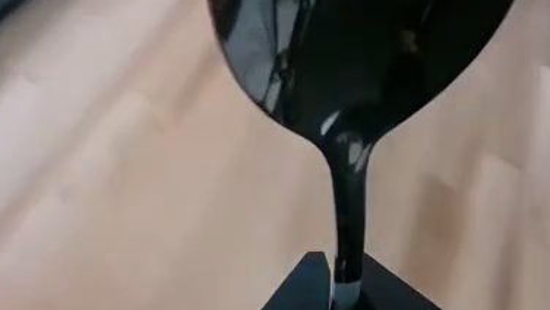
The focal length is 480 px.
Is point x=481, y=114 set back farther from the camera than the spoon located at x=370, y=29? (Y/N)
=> Y.
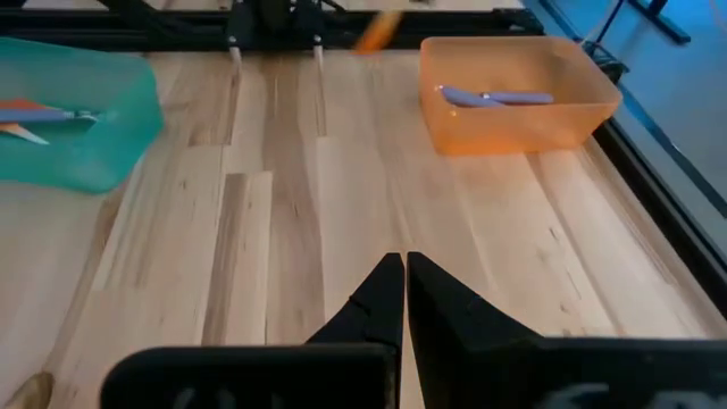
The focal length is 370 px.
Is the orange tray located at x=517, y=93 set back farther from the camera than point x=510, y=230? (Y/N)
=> Y.
